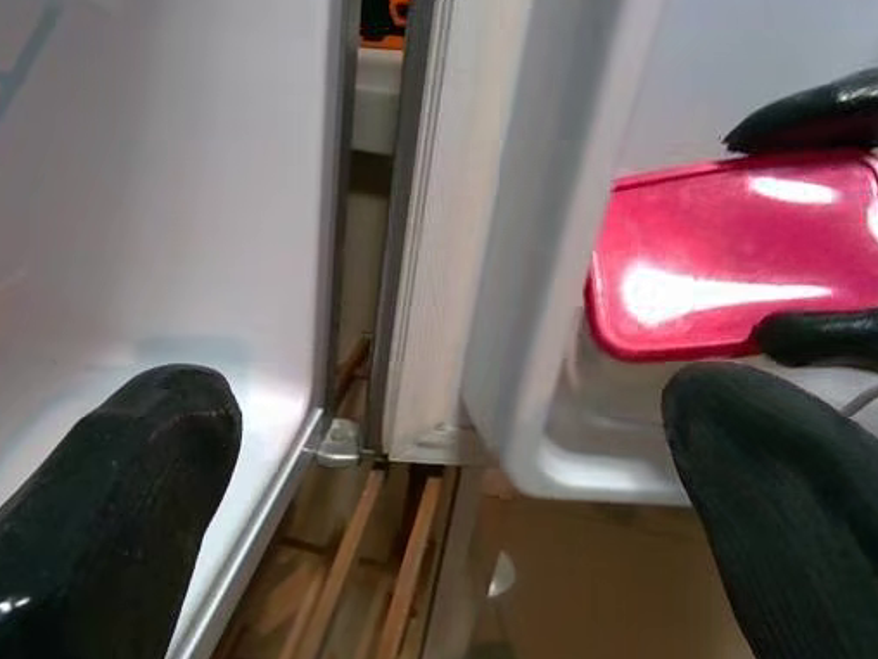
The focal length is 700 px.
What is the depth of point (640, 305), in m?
0.23
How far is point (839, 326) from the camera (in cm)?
20.6
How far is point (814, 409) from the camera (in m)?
0.08
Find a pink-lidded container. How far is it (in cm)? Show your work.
Position in the image: (709, 248)
Edge pixels: (729, 162), (754, 324)
Apparent size = √((754 - 729)² + (324 - 162)²) = 164 px
Real size ≈ 5.6 cm
Depth = focal length × real size / apparent size = 700 × 5.6 / 164 = 23.9 cm
